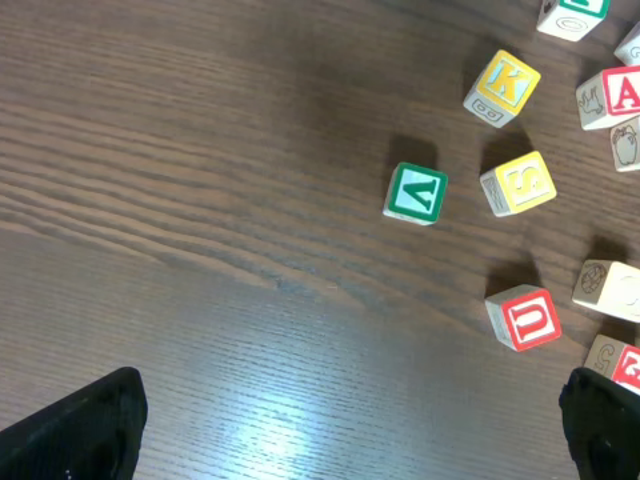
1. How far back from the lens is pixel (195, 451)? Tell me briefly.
The depth is 28.7 cm.
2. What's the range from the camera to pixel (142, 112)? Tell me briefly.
Looks like 29.5 cm.
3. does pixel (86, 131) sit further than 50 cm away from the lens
no
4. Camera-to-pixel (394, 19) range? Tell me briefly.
About 28.8 cm.
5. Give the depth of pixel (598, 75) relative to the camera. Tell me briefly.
About 25.5 cm.
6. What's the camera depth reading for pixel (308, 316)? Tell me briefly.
Roughly 28.6 cm.
